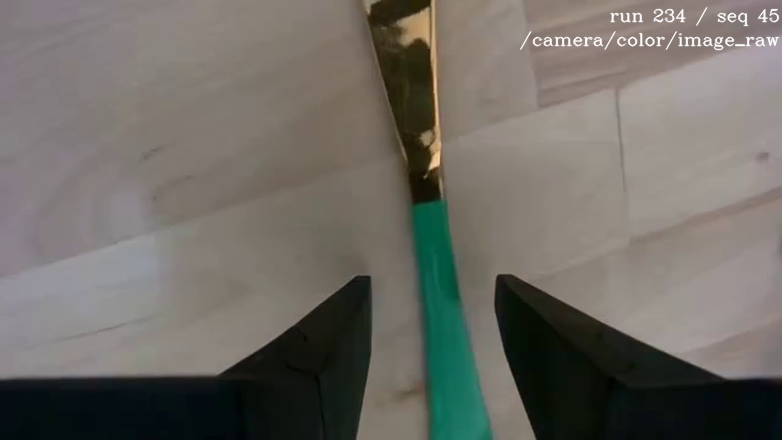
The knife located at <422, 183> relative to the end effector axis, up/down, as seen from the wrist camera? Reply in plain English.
Around 3.0 centimeters up, I think.
